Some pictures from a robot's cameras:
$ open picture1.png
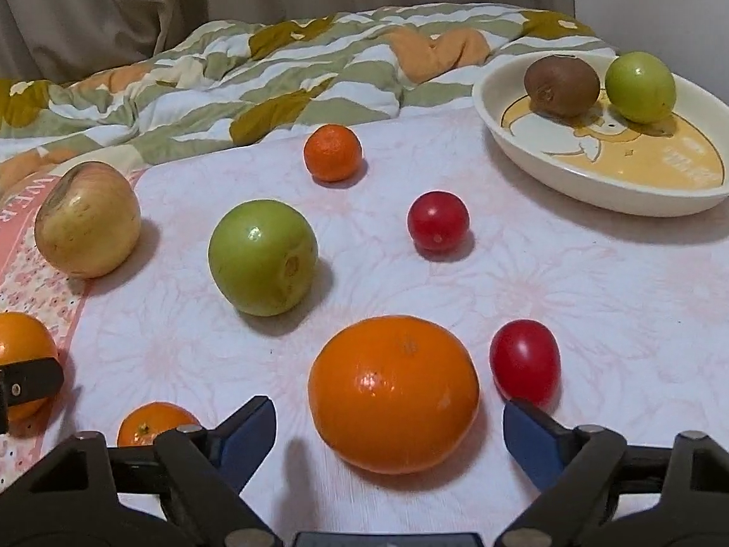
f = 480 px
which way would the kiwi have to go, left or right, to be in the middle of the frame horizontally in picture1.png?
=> left
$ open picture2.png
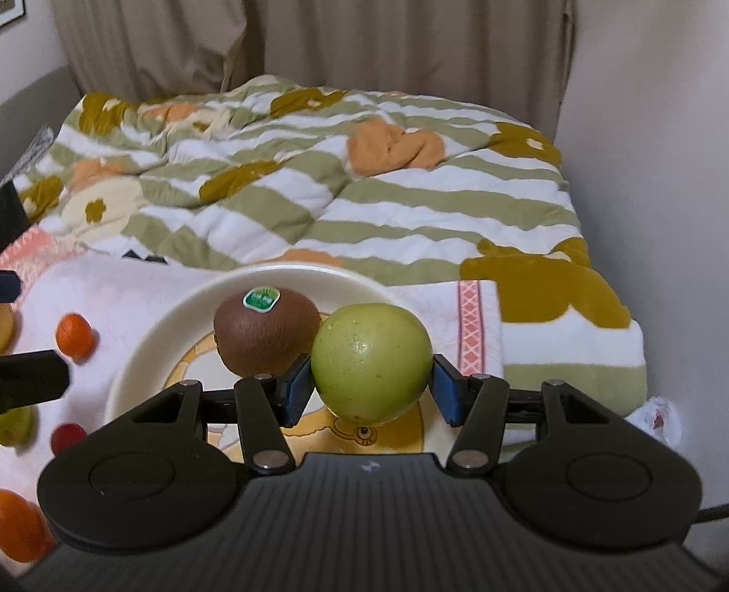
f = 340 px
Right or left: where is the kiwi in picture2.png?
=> left
